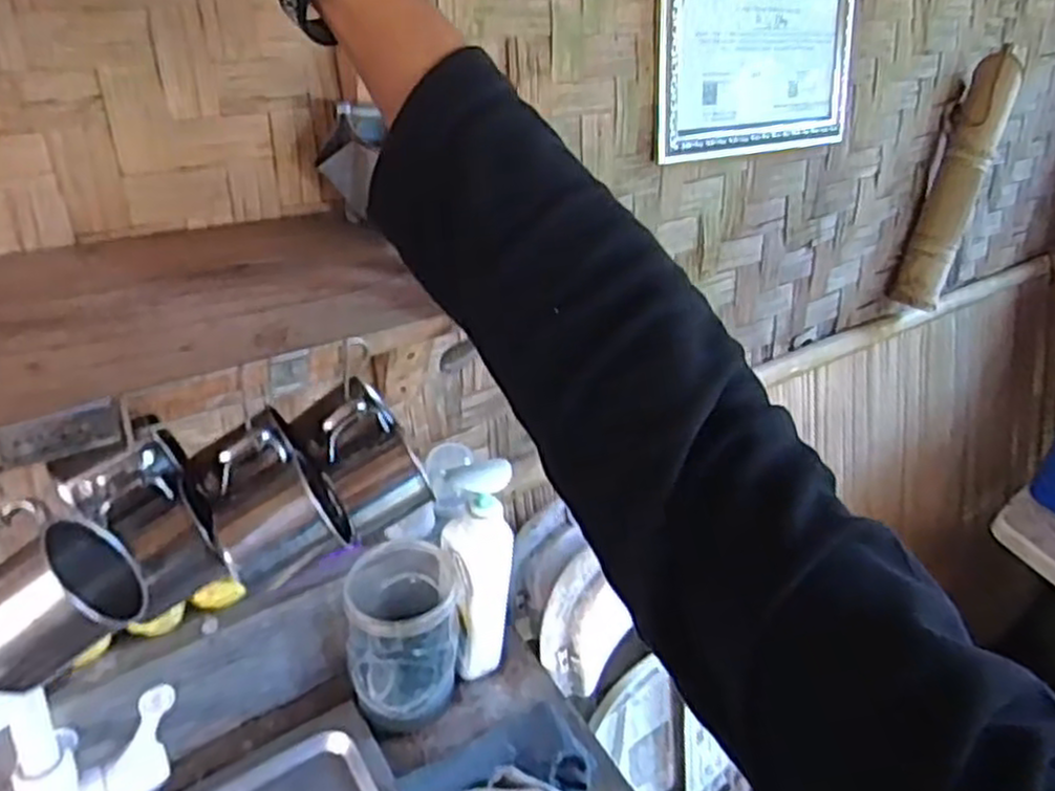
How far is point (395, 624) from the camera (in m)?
0.671
